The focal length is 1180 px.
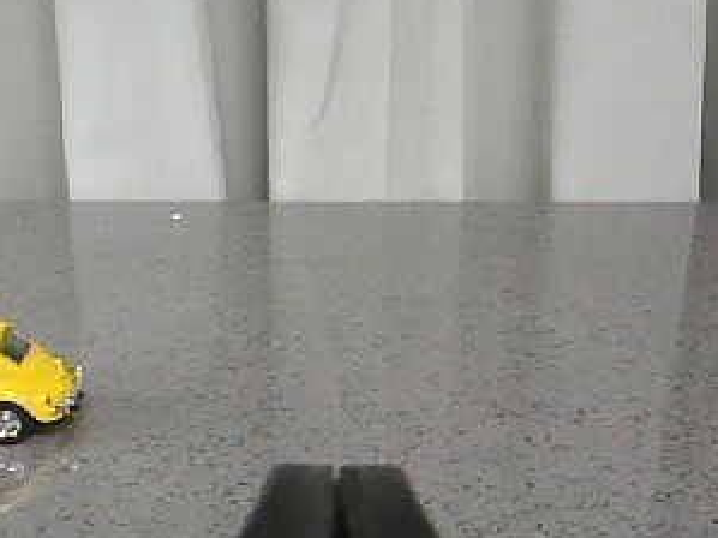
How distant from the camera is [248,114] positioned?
0.76 meters

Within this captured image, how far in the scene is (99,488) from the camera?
0.41 m

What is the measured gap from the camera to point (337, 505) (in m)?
0.11

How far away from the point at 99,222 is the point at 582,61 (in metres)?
0.31

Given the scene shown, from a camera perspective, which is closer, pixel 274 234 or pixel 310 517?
pixel 310 517

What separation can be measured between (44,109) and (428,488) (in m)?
0.46

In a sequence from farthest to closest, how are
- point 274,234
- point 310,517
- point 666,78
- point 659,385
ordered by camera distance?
point 666,78 > point 274,234 > point 659,385 > point 310,517

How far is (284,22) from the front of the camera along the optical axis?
724 mm

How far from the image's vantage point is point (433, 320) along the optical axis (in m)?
0.56

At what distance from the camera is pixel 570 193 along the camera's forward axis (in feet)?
2.51

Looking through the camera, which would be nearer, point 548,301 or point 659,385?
point 659,385

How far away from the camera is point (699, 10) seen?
0.72m

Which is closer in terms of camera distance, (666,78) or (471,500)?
(471,500)

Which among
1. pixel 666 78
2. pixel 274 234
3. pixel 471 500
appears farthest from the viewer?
pixel 666 78

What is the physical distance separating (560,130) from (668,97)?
0.07m

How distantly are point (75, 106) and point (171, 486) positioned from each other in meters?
0.41

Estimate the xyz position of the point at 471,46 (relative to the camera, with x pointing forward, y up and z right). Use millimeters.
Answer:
(736, 138, 70)

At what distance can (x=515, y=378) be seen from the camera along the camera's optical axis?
0.50m

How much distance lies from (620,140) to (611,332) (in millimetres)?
236

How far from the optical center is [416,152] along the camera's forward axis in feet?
2.48

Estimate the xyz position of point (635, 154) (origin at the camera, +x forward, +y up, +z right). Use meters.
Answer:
(0.755, 0.072, 0.175)

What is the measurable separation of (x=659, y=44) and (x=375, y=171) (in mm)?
191

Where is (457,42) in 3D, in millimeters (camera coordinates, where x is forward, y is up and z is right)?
(731, 140, 61)
